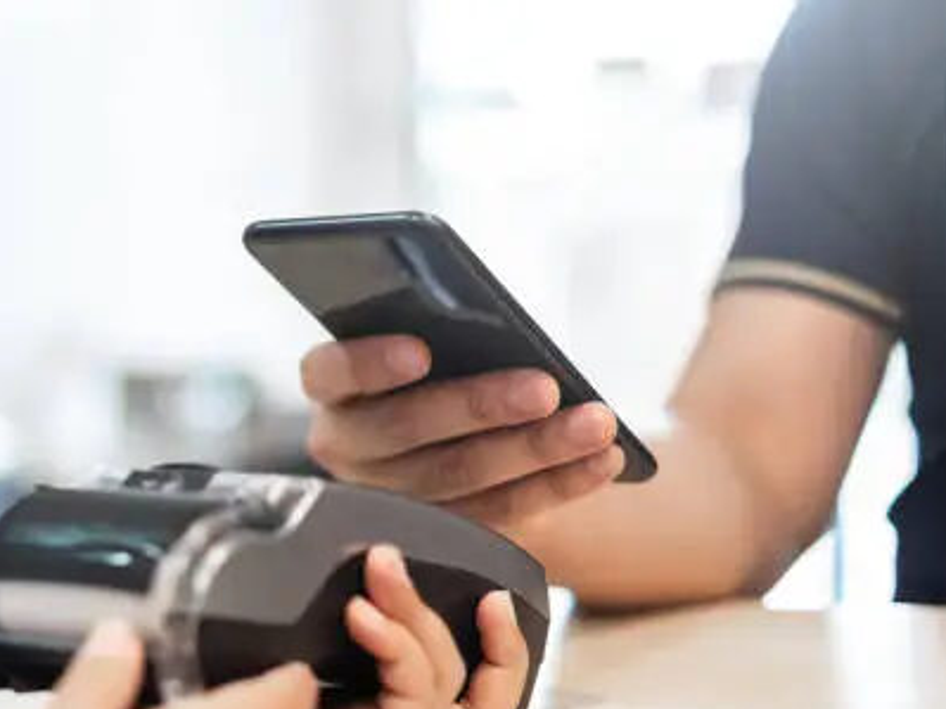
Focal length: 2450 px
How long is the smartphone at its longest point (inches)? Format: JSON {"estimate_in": 5.5}
